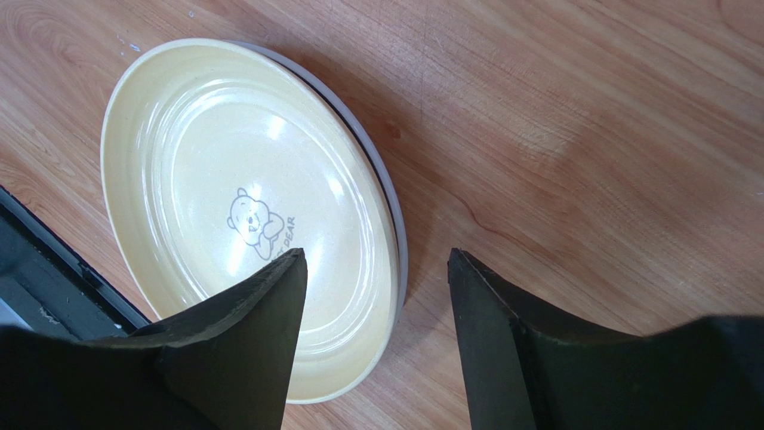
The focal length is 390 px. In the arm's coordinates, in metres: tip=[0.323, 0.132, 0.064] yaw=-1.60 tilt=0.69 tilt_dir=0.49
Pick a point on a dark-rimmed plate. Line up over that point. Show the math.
Dark-rimmed plate: pixel (387, 193)
Where the gripper would land: (389, 244)
Offset right in the picture ≈ -0.006 m
Offset up in the picture ≈ 0.019 m
Picture right, in the arm's axes = (cos(yaw), sin(yaw)) = (cos(-1.60), sin(-1.60)) = (-0.029, -1.000)
Picture up, in the arm's axes = (-sin(yaw), cos(yaw)) = (1.000, -0.029)
Move = offset right * picture right + offset up * picture up = -0.006 * (-0.029, -1.000) + 0.019 * (1.000, -0.029) = (0.019, 0.005) m
Target = tip + move = (0.323, 0.132) + (0.019, 0.005) = (0.342, 0.137) m
Distance to move = sqrt(0.019^2 + 0.005^2) = 0.01965 m
Already lined up (within 0.02 m)? 0.01965 < 0.02, so yes
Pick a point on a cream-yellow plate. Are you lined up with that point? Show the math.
Cream-yellow plate: pixel (243, 206)
Where the gripper would land: (389, 244)
Offset right in the picture ≈ -0.099 m
Offset up in the picture ≈ 0.000 m
Picture right, in the arm's axes = (cos(yaw), sin(yaw)) = (cos(-1.60), sin(-1.60)) = (-0.029, -1.000)
Picture up, in the arm's axes = (-sin(yaw), cos(yaw)) = (1.000, -0.029)
Move = offset right * picture right + offset up * picture up = -0.099 * (-0.029, -1.000) + 0.000 * (1.000, -0.029) = (0.003, 0.099) m
Target = tip + move = (0.323, 0.132) + (0.003, 0.099) = (0.326, 0.231) m
Distance to move = sqrt(0.003^2 + 0.099^2) = 0.099 m
Lined up (within 0.02 m)? 0.099 >= 0.02, so no
